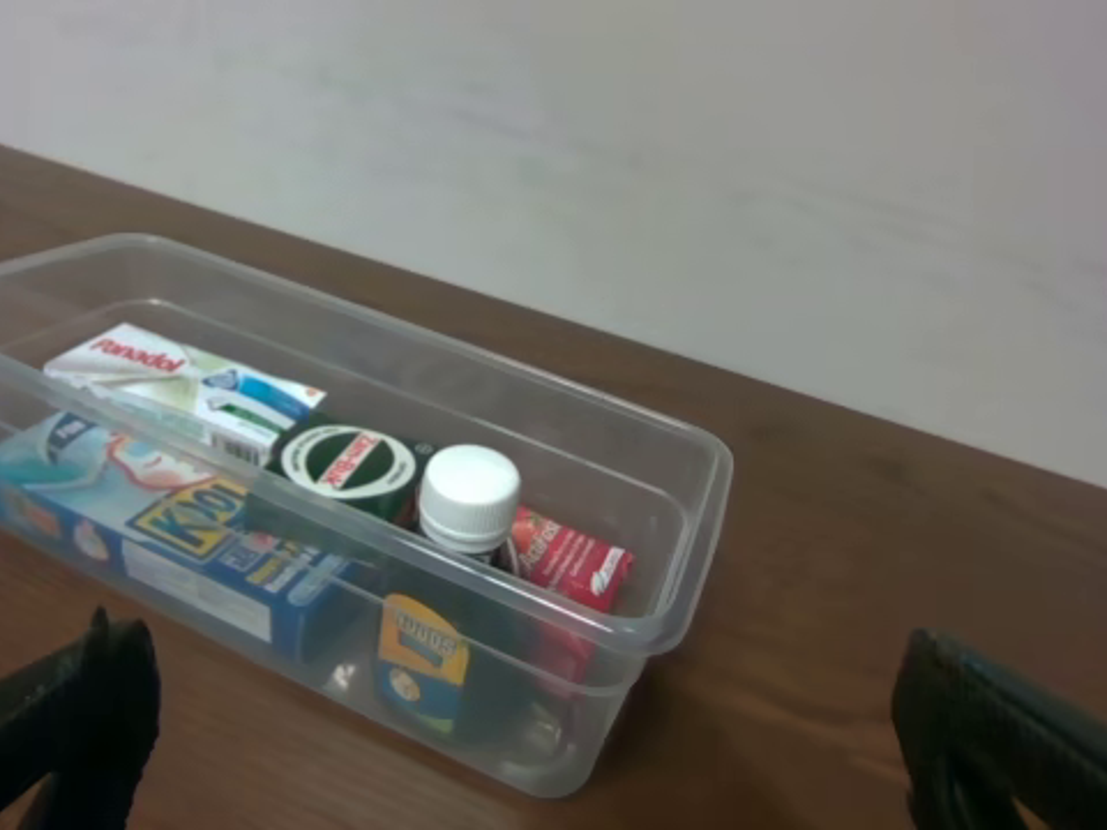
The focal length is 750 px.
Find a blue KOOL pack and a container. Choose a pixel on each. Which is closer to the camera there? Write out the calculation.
Blue KOOL pack: at (72, 483), depth: about 29.1 cm
Container: at (626, 471), depth: about 32.8 cm
Comparison: 29.1 < 32.8
Answer: blue KOOL pack
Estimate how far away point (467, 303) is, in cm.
62.0
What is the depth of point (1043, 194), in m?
0.48
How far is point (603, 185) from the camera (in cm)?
56.7
